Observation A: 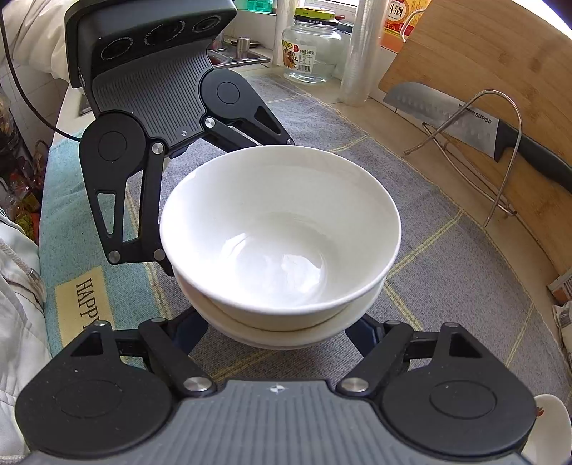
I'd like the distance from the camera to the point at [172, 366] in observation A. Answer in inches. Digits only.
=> 2.5
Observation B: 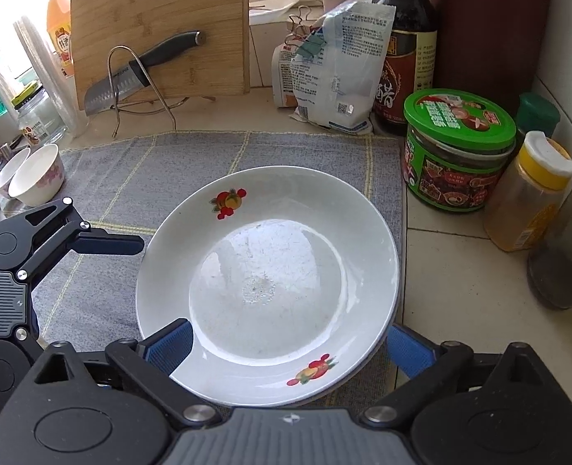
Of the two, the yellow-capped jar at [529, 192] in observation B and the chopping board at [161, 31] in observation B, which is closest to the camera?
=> yellow-capped jar
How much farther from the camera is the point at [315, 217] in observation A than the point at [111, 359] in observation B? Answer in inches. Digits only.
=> 2.9
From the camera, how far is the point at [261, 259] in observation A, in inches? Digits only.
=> 5.6
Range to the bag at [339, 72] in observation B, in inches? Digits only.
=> 11.4
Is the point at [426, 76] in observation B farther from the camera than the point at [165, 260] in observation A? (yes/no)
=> Yes
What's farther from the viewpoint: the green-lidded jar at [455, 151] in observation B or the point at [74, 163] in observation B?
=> point at [74, 163] in observation B
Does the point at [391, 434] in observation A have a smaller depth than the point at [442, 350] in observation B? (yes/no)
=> Yes
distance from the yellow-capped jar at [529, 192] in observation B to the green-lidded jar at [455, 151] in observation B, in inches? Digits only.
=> 2.6
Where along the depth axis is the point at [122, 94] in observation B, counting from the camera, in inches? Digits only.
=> 15.3
